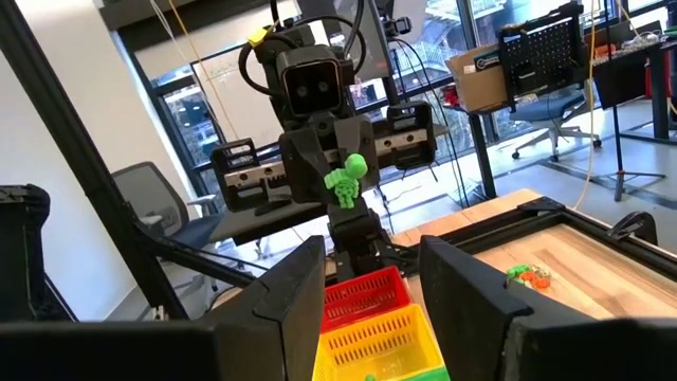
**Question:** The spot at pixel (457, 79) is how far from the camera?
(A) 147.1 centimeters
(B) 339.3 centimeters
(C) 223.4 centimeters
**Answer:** C

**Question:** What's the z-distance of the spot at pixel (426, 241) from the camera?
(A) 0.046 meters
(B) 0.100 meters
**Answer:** B

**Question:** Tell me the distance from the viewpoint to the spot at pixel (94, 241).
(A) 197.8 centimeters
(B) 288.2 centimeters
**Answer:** B

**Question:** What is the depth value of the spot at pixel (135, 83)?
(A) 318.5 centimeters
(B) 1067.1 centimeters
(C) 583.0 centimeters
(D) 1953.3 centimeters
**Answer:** A

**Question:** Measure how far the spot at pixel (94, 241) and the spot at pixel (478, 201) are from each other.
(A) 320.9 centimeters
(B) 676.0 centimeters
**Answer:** A

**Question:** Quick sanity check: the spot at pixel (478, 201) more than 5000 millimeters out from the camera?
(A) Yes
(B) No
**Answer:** B

